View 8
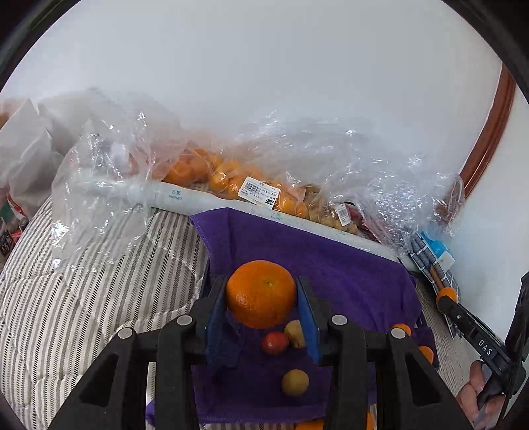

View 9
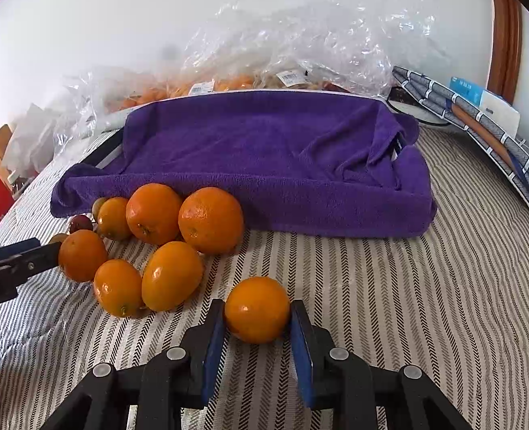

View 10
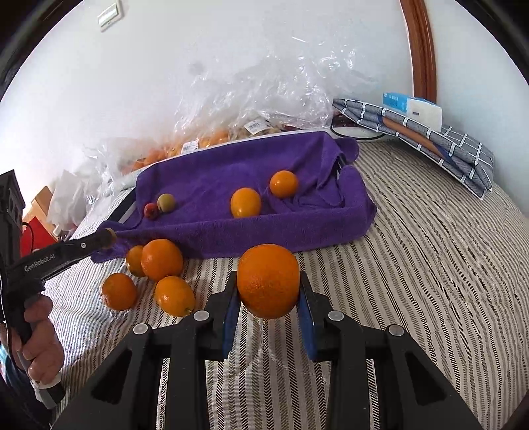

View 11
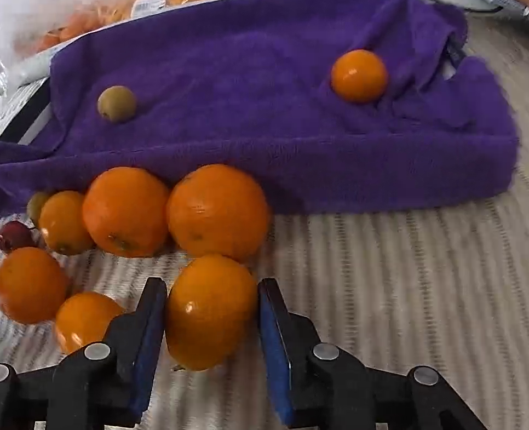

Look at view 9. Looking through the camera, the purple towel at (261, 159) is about 226 mm away.
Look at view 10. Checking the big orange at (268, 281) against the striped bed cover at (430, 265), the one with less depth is the big orange.
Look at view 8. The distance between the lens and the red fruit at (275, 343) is 150 mm.
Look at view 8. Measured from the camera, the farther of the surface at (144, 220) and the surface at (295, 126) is the surface at (295, 126).
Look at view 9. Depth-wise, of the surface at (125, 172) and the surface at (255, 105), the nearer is the surface at (125, 172).
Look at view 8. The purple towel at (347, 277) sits 264 mm from the camera.
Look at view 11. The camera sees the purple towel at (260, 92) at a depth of 210 mm.
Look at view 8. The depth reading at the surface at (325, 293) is 235 mm.
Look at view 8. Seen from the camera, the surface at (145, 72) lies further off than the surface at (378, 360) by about 163 mm.
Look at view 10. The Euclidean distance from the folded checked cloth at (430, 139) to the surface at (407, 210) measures 137 mm.
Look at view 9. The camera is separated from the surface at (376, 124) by 243 mm.
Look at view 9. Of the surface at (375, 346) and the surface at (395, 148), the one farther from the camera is the surface at (395, 148).
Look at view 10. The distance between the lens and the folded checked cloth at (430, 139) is 206 mm.
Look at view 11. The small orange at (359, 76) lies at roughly 171 mm from the camera.
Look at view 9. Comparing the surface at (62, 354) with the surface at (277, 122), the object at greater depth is the surface at (277, 122).
